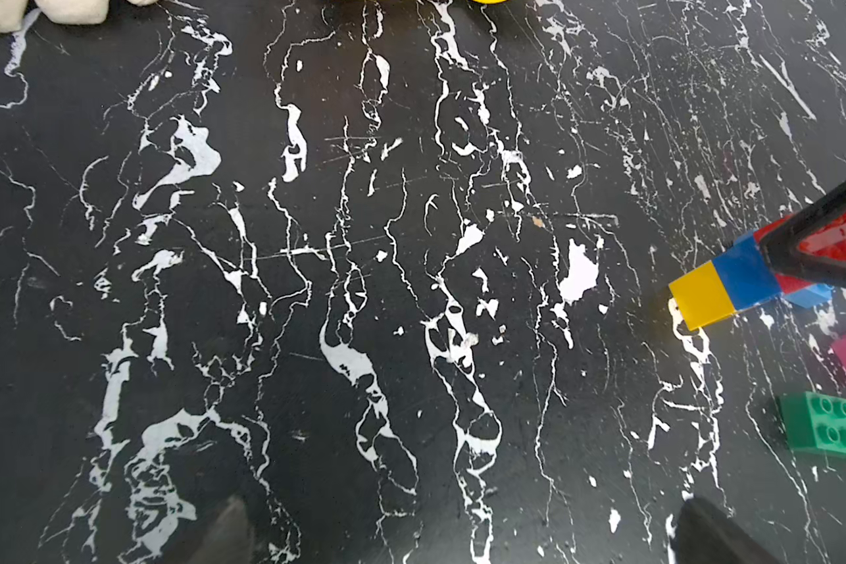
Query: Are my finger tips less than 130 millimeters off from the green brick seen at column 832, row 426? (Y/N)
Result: N.
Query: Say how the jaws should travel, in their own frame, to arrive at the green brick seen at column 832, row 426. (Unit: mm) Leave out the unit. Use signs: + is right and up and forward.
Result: (225, -113, 139)
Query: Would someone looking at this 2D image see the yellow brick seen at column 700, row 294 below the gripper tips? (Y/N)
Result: N.
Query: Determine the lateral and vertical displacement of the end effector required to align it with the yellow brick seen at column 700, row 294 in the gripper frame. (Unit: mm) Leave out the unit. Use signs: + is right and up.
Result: (144, -46)
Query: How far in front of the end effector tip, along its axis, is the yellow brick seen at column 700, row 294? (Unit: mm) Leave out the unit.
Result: 174
